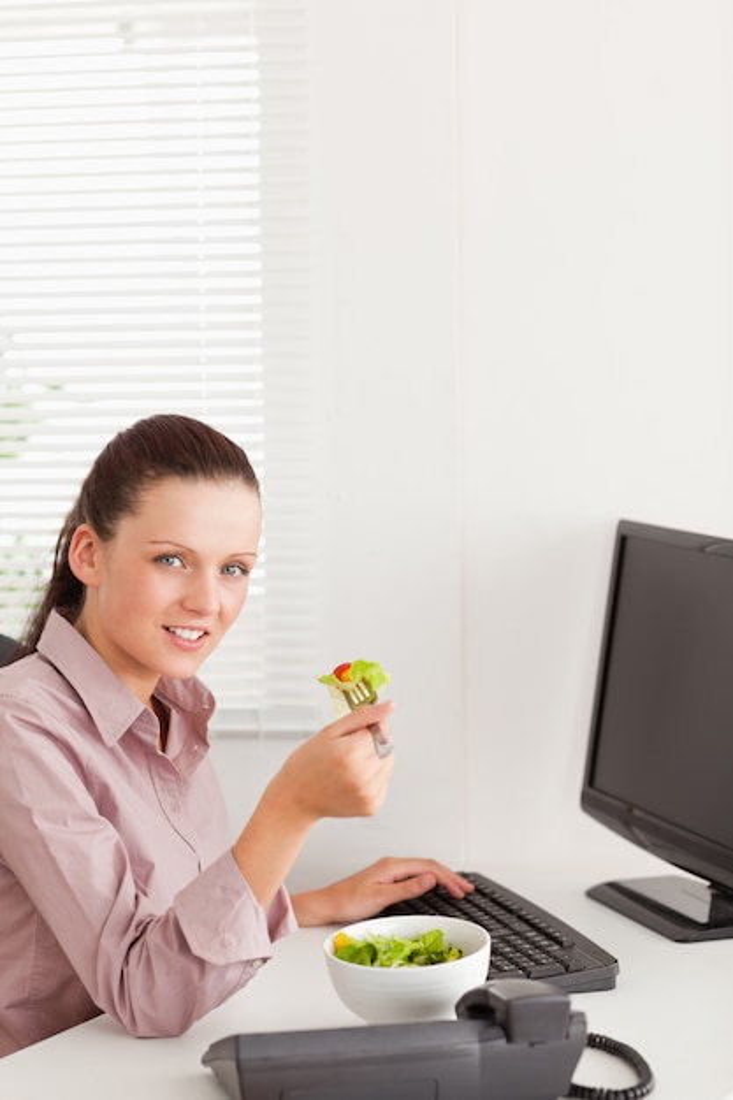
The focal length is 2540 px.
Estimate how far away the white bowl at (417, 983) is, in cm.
180.4
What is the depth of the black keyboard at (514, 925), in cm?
209.0
